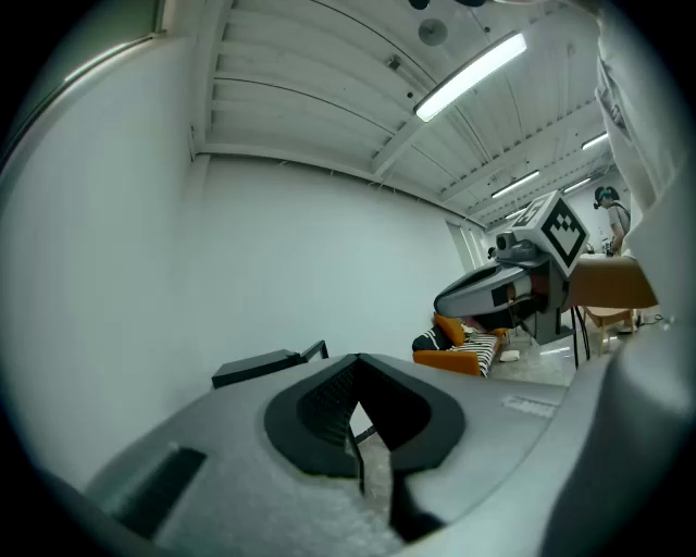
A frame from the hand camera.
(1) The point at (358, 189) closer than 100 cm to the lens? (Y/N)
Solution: N
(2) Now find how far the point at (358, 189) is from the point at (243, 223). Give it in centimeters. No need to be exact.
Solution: Just about 148 cm.
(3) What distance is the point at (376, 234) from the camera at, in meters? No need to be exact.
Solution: Roughly 1.91 m.
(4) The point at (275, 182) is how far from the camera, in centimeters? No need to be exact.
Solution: 140 cm, roughly.
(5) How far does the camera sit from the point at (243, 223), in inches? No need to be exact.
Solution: I'd say 45 in.
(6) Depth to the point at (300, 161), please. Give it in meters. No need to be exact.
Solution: 1.50 m.
